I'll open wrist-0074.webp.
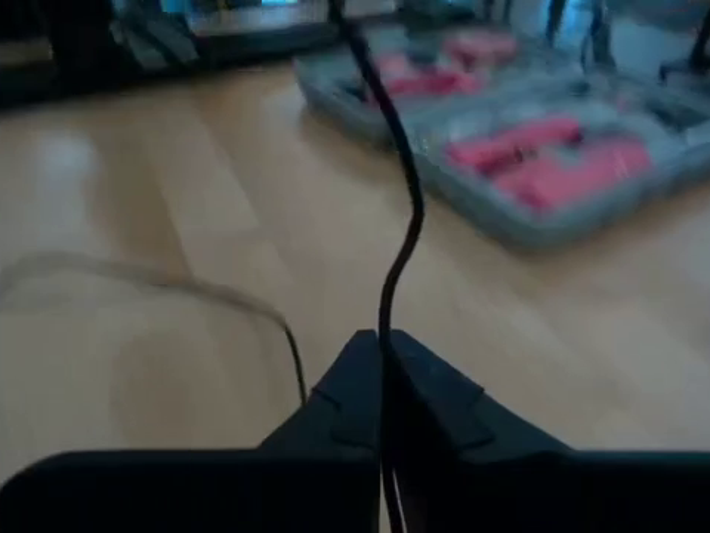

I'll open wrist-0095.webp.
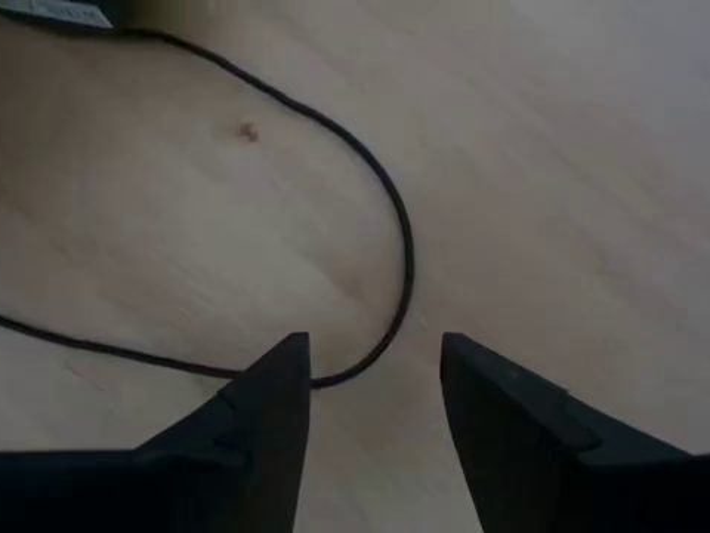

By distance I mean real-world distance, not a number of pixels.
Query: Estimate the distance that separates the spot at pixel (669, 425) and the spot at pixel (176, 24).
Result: 0.164 meters
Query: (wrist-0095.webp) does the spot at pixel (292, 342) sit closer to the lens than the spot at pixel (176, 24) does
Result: yes
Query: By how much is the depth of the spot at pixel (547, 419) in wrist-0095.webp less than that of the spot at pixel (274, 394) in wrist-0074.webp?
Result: 0.112 meters
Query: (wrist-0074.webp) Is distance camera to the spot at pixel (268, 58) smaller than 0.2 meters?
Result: no
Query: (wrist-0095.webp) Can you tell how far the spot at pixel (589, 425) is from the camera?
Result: 0.065 meters
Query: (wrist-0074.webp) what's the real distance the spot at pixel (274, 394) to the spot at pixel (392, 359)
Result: 0.101 meters
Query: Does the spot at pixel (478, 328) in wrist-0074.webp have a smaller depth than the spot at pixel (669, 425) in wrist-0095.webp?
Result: no
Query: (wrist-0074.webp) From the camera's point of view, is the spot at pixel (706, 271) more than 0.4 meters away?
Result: no
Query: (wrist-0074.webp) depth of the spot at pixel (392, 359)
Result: 0.089 meters
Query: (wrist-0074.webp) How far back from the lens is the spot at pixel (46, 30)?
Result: 0.359 meters
